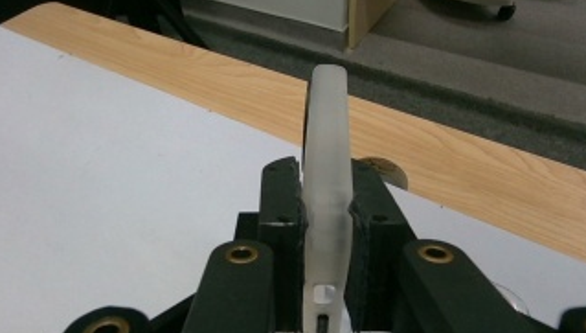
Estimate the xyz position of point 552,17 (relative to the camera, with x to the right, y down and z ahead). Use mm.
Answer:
(1006, -579, 1568)

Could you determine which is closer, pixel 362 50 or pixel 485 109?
pixel 485 109

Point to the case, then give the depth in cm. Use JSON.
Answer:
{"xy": [327, 195], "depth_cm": 8.7}

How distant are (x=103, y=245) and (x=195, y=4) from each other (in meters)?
1.72

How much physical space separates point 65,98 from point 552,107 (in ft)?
4.41

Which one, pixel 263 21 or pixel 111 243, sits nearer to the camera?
pixel 111 243

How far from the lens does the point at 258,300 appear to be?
5.9 centimetres

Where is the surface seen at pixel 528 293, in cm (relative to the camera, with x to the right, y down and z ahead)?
(12.9, 7.0, 22.2)

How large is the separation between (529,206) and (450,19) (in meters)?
1.54

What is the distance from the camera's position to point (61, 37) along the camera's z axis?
49.0 centimetres

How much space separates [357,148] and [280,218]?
0.26 m

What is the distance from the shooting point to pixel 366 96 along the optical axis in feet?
4.41

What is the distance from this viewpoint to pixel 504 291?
223mm

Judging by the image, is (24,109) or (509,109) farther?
(509,109)

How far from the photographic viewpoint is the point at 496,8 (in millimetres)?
1620

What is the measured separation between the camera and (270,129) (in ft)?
1.16

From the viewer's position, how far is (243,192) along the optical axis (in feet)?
0.92

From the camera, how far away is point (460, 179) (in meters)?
0.30
